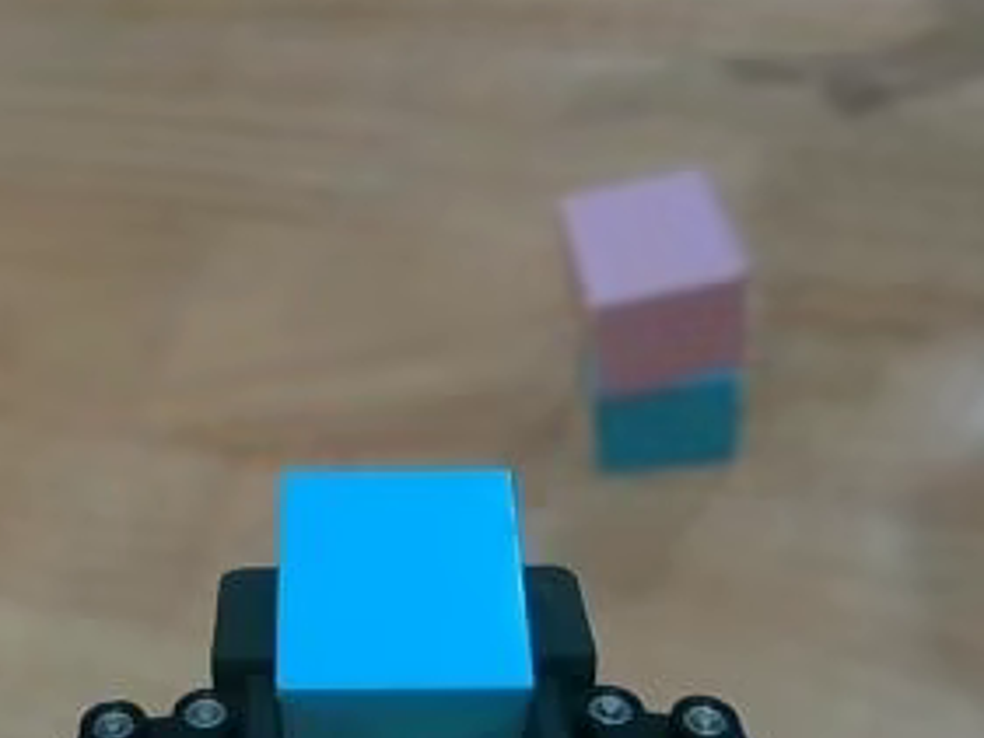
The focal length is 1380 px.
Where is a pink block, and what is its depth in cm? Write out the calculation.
Position in the image: (660, 260)
Edges: (641, 179), (685, 381)
Size in pixels = √((685 − 641)² + (381 − 179)²) = 207 px
Actual size ≈ 4.1 cm
Distance from the camera = focal length × actual size ÷ size in pixels = 1380 × 4.1 ÷ 207 = 27.3 cm
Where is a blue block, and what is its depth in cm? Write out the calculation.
Position in the image: (404, 631)
Edges: (278, 627), (527, 627)
Size in pixels = 527 − 278 = 249 px
Actual size ≈ 2.9 cm
Distance from the camera = focal length × actual size ÷ size in pixels = 1380 × 2.9 ÷ 249 = 16.1 cm
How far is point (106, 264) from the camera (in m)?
0.379
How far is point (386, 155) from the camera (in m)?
0.384
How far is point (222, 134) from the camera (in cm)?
40.6
